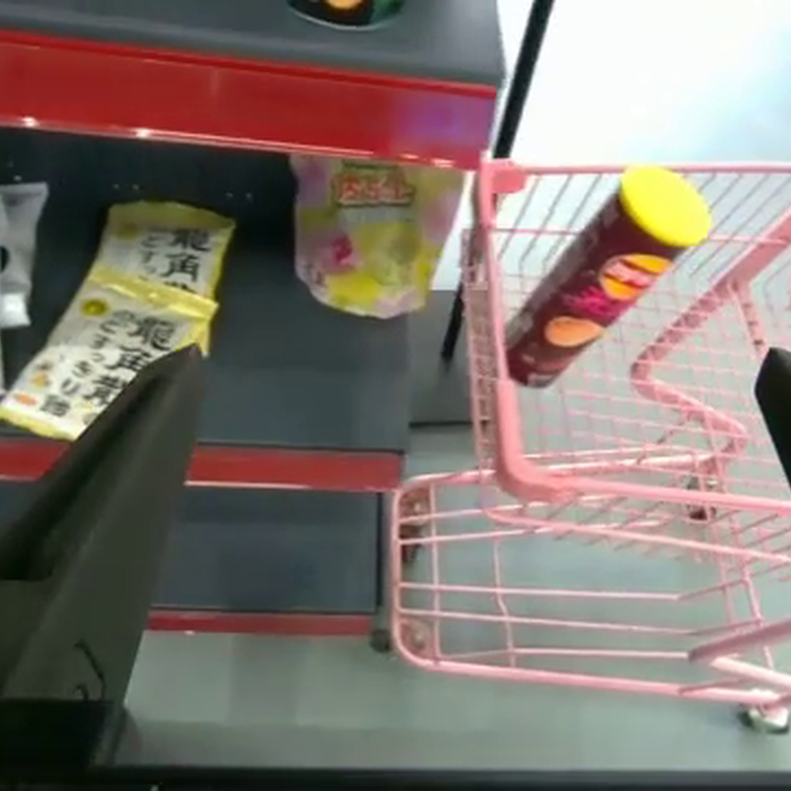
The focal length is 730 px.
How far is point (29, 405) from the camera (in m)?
0.653
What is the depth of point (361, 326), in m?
0.779
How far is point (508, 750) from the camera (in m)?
1.071
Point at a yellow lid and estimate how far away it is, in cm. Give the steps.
Position in the image: (662, 205)
Opposite edges: (628, 169), (699, 240)
Apparent size = √((699 − 628)² + (240 − 169)²) = 100 px
True size ≈ 6.9 cm
Distance from the camera = focal length × true size / apparent size = 730 × 6.9 / 100 = 50.4 cm
